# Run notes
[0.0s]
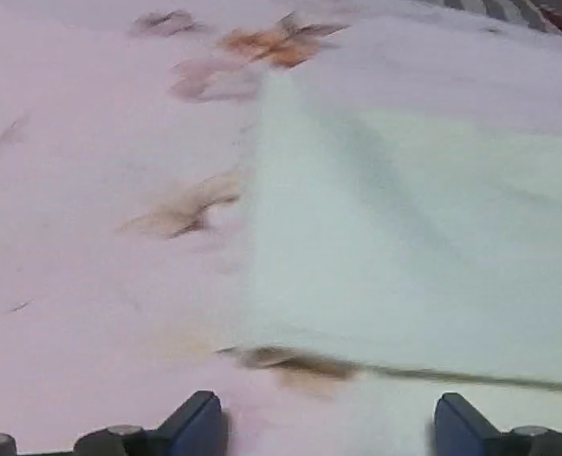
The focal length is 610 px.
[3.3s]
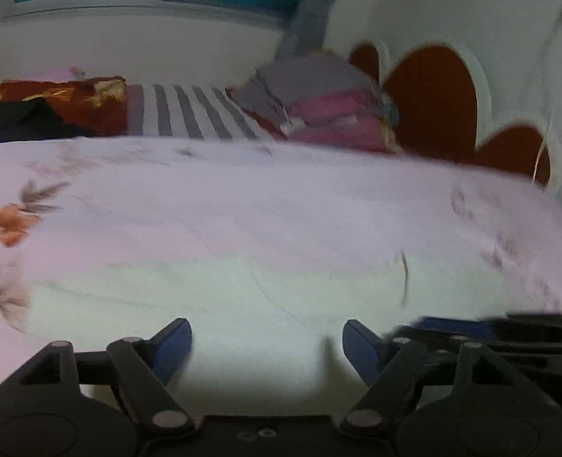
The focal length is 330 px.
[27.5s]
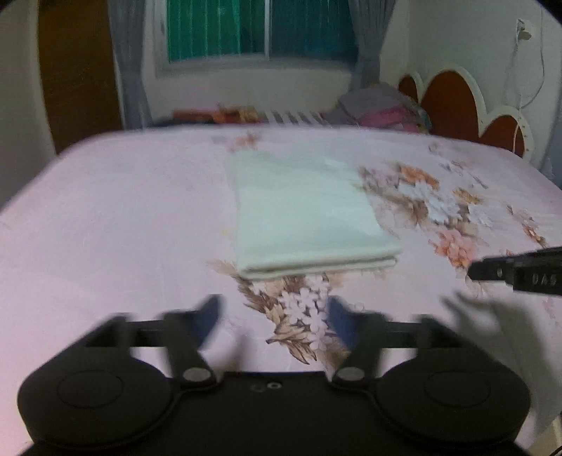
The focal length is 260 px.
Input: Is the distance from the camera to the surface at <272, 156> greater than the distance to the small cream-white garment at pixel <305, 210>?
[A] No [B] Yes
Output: [B] Yes
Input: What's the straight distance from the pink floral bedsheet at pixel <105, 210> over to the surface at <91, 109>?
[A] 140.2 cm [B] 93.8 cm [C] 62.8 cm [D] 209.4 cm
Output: [D] 209.4 cm
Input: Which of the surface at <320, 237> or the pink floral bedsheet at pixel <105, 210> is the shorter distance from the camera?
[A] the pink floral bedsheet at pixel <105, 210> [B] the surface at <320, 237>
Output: [B] the surface at <320, 237>
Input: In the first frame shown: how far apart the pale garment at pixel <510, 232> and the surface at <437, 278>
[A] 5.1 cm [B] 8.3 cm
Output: [A] 5.1 cm
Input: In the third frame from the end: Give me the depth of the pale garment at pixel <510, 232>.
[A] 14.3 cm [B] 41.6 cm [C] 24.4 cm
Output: [C] 24.4 cm
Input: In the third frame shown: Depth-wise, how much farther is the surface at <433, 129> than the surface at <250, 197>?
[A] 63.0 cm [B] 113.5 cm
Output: [B] 113.5 cm
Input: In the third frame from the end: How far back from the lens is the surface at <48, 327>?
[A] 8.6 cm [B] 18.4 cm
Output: [B] 18.4 cm
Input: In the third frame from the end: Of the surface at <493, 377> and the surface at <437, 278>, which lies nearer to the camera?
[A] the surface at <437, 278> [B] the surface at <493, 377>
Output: [B] the surface at <493, 377>
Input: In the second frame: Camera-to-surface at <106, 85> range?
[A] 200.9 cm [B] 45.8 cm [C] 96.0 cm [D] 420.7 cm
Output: [C] 96.0 cm
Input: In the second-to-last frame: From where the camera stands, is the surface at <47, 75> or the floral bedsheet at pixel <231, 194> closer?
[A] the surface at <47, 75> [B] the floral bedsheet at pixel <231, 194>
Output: [B] the floral bedsheet at pixel <231, 194>
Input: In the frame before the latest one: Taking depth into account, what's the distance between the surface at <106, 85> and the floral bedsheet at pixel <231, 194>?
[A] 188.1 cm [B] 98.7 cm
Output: [B] 98.7 cm
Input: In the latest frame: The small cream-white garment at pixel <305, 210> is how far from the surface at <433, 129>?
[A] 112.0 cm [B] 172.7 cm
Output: [B] 172.7 cm
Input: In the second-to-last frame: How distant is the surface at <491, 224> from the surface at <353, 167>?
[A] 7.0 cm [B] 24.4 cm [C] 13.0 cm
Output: [B] 24.4 cm
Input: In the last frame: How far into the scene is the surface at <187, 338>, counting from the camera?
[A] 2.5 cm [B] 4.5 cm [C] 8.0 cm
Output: [C] 8.0 cm
